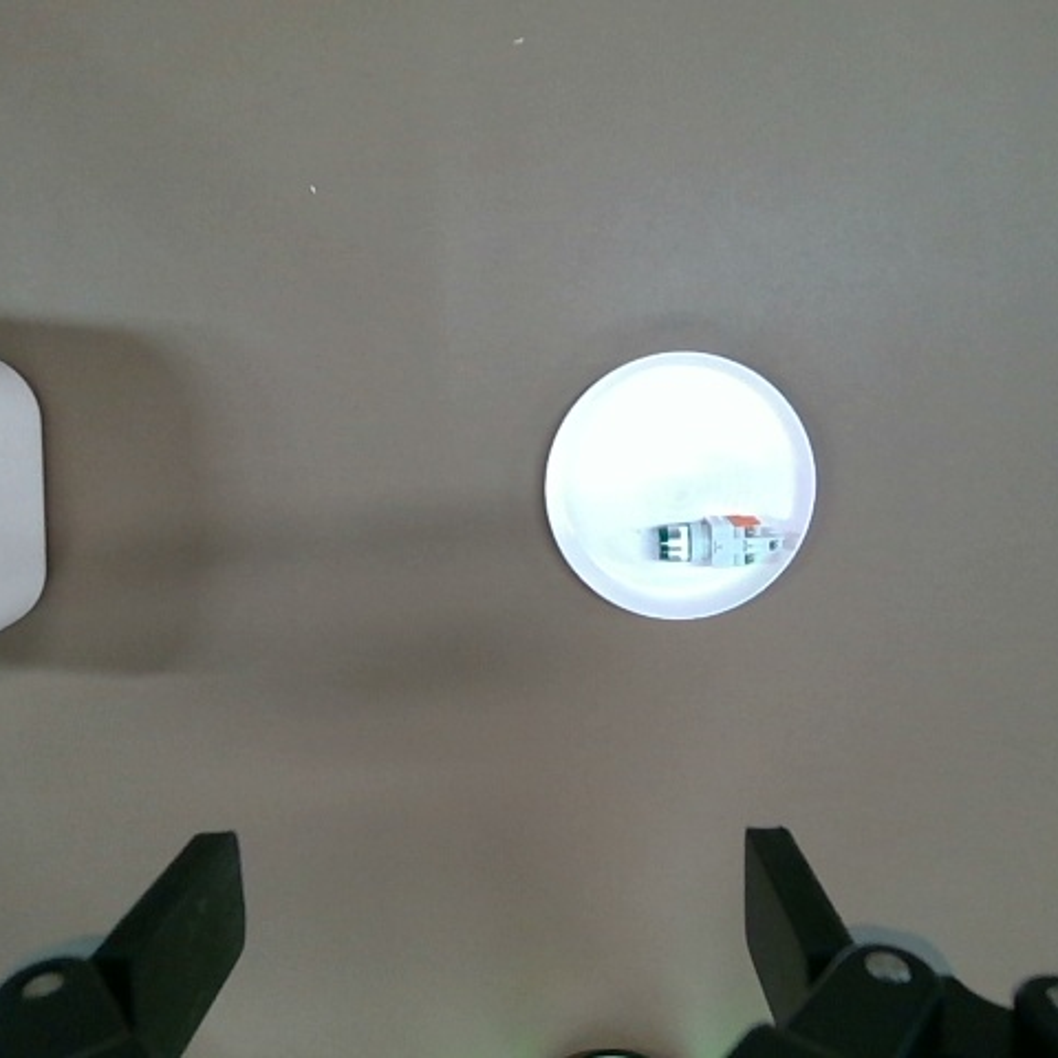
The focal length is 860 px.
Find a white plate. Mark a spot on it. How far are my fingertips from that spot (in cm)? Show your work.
Where the fingertips would meet: at (493, 843), depth: about 16.4 cm
White plate: at (679, 439), depth: about 59.1 cm
Ahead = object depth - fingertip depth = 59.1 - 16.4 = 42.7 cm
Right of the fingertips: about 10.1 cm
Down from the fingertips: about -12.4 cm
Straight-line distance = sqrt(ahead^2 + right^2 + down^2) = sqrt(42.7^2 + 10.1^2 + (-12.4)^2) = 45.6 cm
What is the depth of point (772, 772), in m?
0.635
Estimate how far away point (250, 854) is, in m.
0.661
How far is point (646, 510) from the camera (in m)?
0.602
